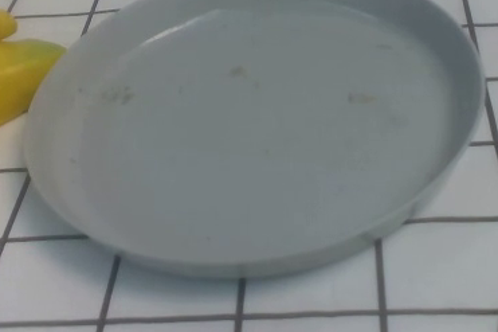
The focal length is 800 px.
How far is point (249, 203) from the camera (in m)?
0.306
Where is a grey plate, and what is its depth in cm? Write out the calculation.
Position in the image: (247, 120)
Edges: (24, 148), (483, 97)
Size in the image = √((483 − 24)² + (148 − 97)²) = 462 px
Real size ≈ 18.3 cm
Depth = focal length × real size / size in the image = 800 × 18.3 / 462 = 31.7 cm
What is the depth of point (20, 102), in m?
0.363
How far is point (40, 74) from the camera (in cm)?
36.7
